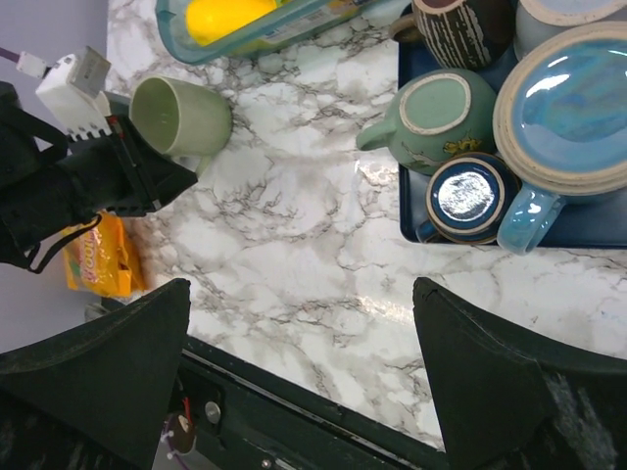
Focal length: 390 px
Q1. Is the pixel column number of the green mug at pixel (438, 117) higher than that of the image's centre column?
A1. yes

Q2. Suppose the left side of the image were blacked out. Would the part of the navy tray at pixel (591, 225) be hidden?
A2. no

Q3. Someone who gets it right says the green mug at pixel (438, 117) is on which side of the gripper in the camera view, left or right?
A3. right

